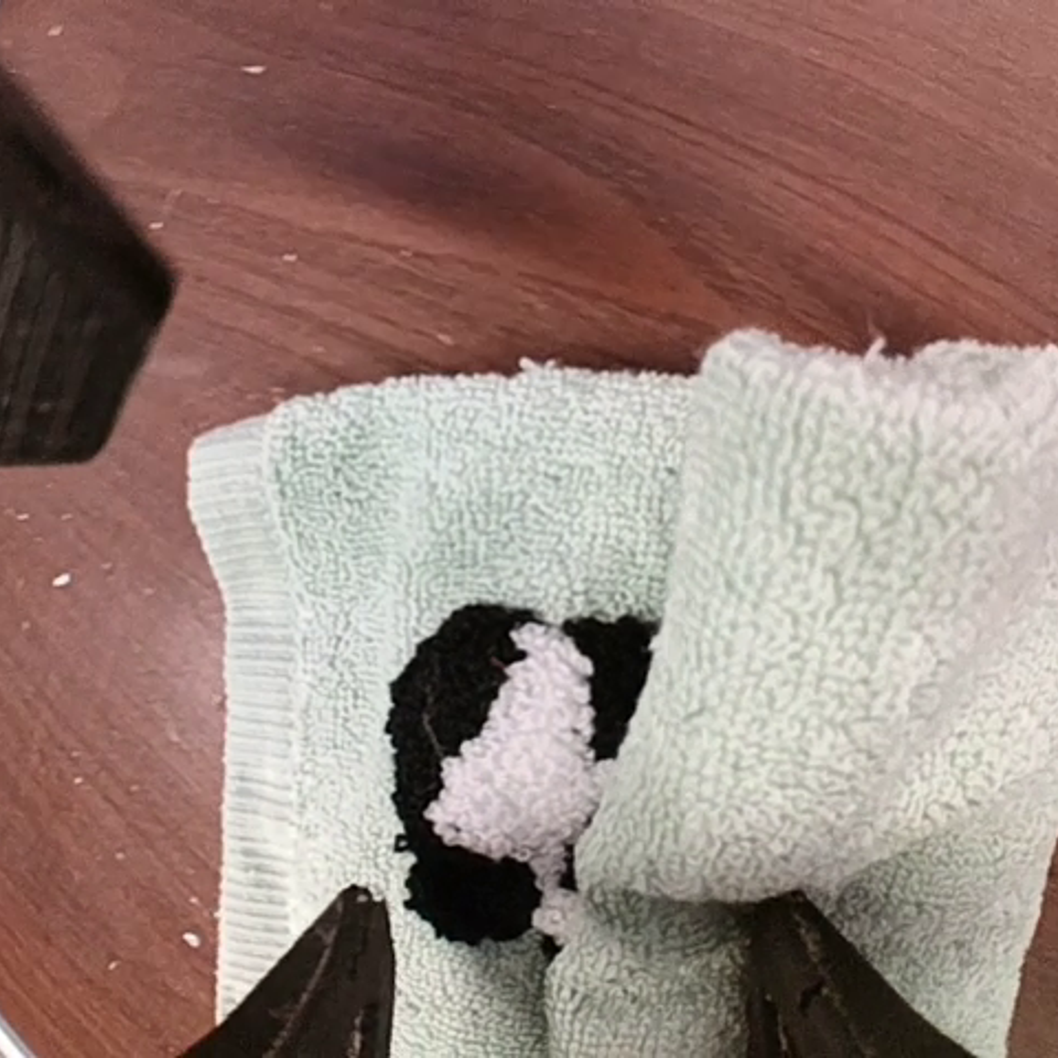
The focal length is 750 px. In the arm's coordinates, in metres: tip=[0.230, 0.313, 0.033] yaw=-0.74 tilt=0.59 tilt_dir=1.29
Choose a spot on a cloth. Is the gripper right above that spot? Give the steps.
Cloth: pixel (860, 545)
Spot straight below the gripper: (570, 921)
Error right in the picture ≈ 0.035 m
Error up in the picture ≈ 0.049 m
Picture right, in the arm's axes = (cos(yaw), sin(yaw)) = (cos(-0.74), sin(-0.74)) = (0.738, -0.674)
Picture up, in the arm's axes = (-sin(yaw), cos(yaw)) = (0.674, 0.738)
Move = error right × picture right + error up × picture up = 0.035 × (0.738, -0.674) + 0.049 × (0.674, 0.738) = (0.059, 0.013) m
Target = tip + move = (0.230, 0.313) + (0.059, 0.013) = (0.289, 0.326) m
Length of the move = √(0.059² + 0.013²) = 0.060 m
Lined up (within 0.02 m)? 0.060 ≥ 0.02, so no
